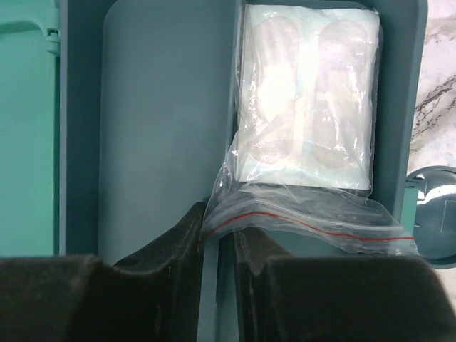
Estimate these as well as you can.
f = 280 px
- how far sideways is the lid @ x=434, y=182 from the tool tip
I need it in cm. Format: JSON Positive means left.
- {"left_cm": -10.0}
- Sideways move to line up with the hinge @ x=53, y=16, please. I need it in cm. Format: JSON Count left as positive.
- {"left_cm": 7.5}
